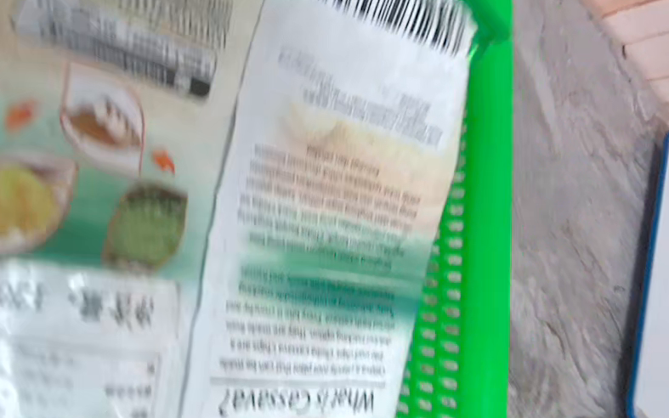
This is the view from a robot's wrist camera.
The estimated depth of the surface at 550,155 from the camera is 461 millimeters.
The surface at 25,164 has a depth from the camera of 160 millimeters.
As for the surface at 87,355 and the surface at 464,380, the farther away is the surface at 464,380.
